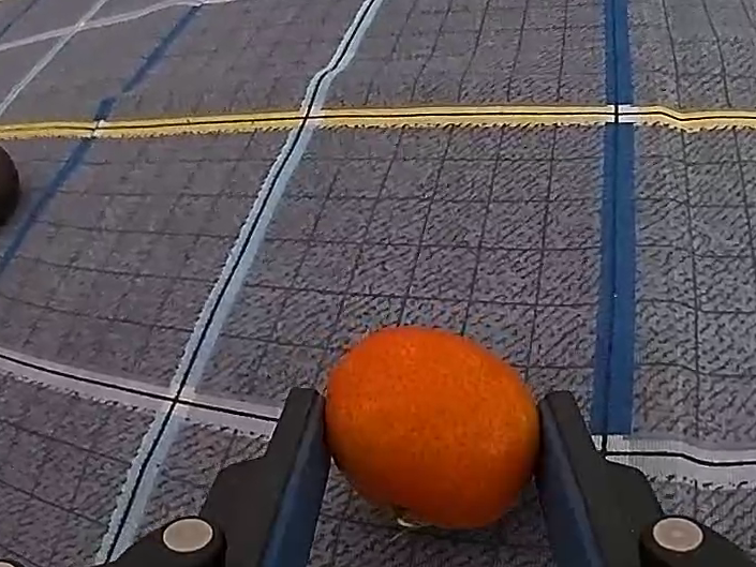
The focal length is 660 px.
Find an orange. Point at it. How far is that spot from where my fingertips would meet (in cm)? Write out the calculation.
Where the fingertips would meet: pixel (436, 424), depth ≈ 12.9 cm
Orange: pixel (431, 420), depth ≈ 9.7 cm
Ahead = object depth - fingertip depth = 9.7 - 12.9 = -3.2 cm
Right of the fingertips ≈ -0.1 cm
Down from the fingertips ≈ -1.0 cm
Distance = sqrt(ahead^2 + right^2 + down^2) = sqrt((-3.2)^2 + (-0.1)^2 + (-1.0)^2) = 3.4 cm
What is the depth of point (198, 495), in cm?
13.6
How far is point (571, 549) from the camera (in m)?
0.082
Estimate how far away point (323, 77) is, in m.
0.237
